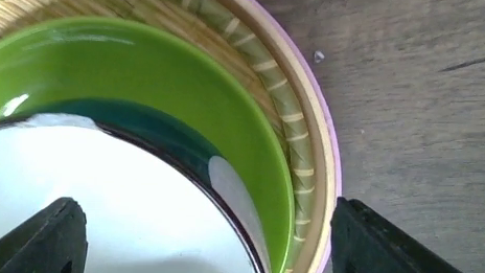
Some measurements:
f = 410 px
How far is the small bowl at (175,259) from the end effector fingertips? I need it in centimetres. The straight-line distance between the gripper tips and the small bowl at (175,259) is 1.8 cm.
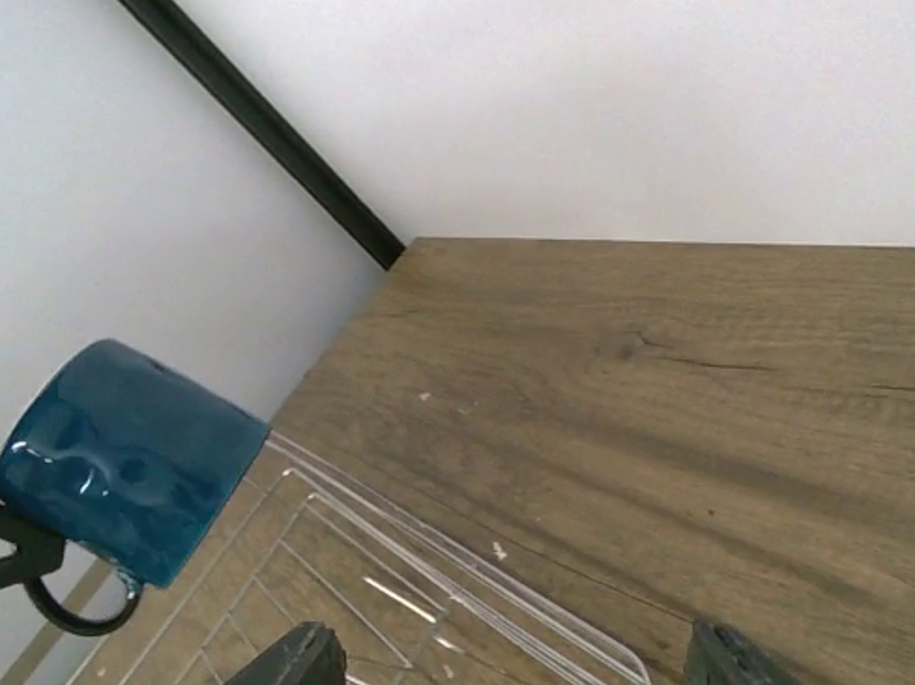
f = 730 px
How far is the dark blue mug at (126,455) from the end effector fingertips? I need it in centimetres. The straight-line distance between the gripper tips and the dark blue mug at (126,455) is 25.2 cm.
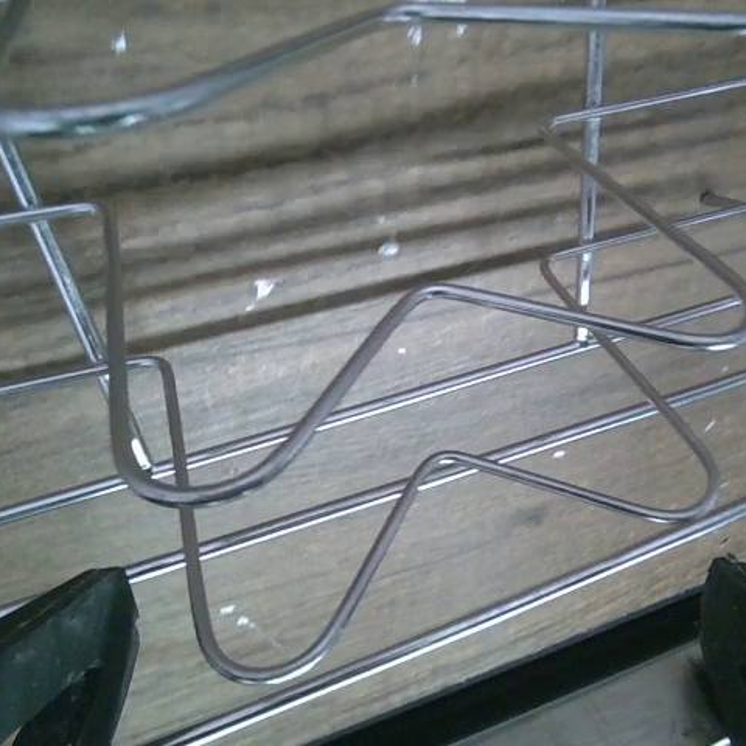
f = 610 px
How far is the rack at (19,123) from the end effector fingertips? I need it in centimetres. The straight-line distance between the gripper tips and the rack at (19,123) is 11.5 cm.
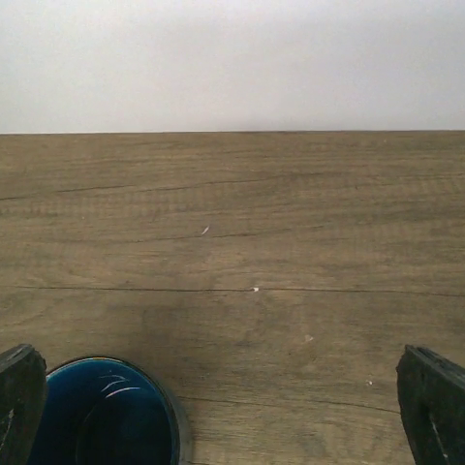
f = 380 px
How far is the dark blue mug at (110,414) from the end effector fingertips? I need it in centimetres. The straight-line distance between the gripper tips and the dark blue mug at (110,414) is 20.4 cm.
